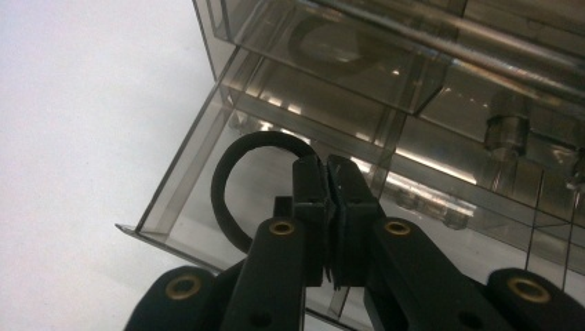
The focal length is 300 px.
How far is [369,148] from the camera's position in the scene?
0.594ft

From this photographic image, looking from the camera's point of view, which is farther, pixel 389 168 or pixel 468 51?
pixel 389 168

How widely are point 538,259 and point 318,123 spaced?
14.7cm

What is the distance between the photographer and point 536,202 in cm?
17.7

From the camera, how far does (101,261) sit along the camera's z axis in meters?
0.150

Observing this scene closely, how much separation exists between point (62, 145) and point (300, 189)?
15.7 cm

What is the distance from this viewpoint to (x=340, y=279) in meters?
0.080

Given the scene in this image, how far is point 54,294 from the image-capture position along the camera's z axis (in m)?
0.144

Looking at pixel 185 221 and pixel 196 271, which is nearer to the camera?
pixel 196 271

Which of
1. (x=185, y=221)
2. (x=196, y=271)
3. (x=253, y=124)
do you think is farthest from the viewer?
(x=253, y=124)

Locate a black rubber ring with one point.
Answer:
(231, 171)

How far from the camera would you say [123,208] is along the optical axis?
16.0cm

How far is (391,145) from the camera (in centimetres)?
18.3

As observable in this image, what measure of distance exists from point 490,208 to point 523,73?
12.6 centimetres

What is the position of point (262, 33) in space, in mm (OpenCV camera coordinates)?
(-10, -44, 101)

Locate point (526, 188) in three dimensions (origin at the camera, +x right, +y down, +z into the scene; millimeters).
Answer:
(141, 14, 179)

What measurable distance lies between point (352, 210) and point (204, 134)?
0.407 ft

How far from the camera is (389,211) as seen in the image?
17.2 cm
